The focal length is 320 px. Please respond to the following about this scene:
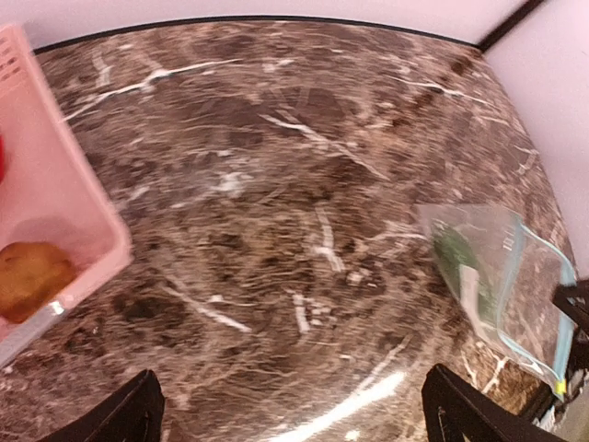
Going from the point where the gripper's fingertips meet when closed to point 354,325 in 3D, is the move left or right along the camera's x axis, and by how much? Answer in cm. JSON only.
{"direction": "right", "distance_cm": 6.8}

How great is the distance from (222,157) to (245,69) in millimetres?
128

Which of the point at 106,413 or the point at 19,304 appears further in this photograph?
the point at 19,304

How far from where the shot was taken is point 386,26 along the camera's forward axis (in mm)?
501

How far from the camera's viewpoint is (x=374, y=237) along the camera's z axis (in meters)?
0.345

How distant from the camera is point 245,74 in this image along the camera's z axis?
0.352m

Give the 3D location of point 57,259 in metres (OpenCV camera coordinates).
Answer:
(-0.178, 0.029, 0.200)

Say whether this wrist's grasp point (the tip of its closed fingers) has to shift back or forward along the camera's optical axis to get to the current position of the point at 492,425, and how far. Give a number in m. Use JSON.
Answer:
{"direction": "back", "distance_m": 0.040}

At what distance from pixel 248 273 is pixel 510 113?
677 millimetres

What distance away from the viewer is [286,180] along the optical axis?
32.9 centimetres

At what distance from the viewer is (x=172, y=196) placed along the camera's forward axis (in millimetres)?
287

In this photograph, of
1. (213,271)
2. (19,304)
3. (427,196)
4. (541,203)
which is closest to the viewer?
(19,304)

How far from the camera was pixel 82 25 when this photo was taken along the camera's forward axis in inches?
11.83

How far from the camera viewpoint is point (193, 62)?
335mm

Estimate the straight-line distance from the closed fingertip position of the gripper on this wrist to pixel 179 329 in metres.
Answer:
0.194

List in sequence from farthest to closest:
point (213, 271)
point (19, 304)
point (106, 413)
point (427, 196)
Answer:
point (427, 196) > point (213, 271) > point (19, 304) > point (106, 413)

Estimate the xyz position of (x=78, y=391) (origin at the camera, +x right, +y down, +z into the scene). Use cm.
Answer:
(-18.4, 15.0, 20.9)

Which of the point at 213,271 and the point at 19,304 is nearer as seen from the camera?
the point at 19,304

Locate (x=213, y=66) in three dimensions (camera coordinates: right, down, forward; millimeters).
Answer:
(-87, -187, 342)

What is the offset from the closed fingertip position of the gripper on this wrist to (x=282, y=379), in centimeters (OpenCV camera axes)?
(-0.6, 9.4, 17.9)

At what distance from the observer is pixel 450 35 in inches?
23.22

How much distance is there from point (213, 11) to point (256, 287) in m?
0.378

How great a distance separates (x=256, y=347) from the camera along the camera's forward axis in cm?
27.3

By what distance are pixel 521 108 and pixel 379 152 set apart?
21.41 inches

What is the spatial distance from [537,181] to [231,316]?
26.05 inches

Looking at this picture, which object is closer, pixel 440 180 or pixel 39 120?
pixel 39 120

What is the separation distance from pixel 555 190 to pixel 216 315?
77.8cm
